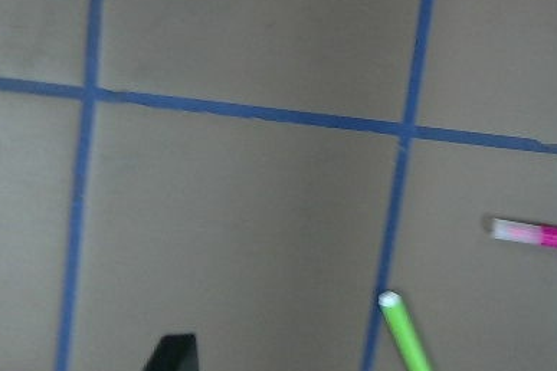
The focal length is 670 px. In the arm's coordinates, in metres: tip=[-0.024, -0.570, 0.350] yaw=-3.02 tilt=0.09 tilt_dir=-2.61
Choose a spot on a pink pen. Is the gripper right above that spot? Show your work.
Pink pen: pixel (513, 230)
Going straight down, the gripper lands at: (327, 146)
Error right in the picture ≈ 0.145 m
Error up in the picture ≈ -0.071 m
Picture right, in the arm's axes = (cos(yaw), sin(yaw)) = (cos(-3.02), sin(-3.02)) = (-0.993, -0.121)
Picture up, in the arm's axes = (-sin(yaw), cos(yaw)) = (0.121, -0.993)
Move = error right * picture right + error up * picture up = 0.145 * (-0.993, -0.121) + (-0.071) * (0.121, -0.993) = (-0.153, 0.053) m
New position = tip + move = (-0.024, -0.570) + (-0.153, 0.053) = (-0.177, -0.517) m
Length of the move = sqrt((-0.153)^2 + 0.053^2) = 0.162 m
Lined up (within 0.02 m)? 0.162 >= 0.02, so no
